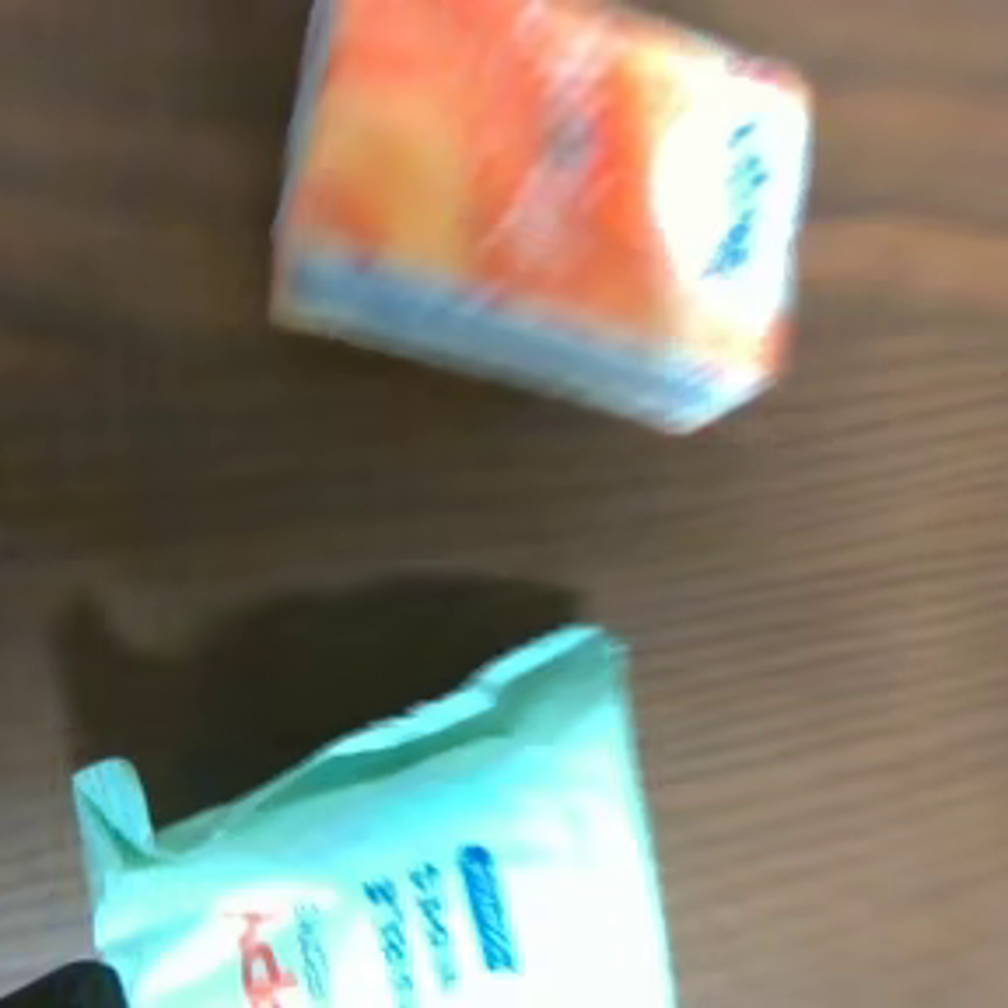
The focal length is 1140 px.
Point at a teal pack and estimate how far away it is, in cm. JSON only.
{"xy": [379, 932], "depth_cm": 13.7}
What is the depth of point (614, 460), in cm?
18.9
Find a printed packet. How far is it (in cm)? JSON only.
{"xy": [544, 169], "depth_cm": 15.6}
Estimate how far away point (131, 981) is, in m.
0.131
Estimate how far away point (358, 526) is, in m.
0.171
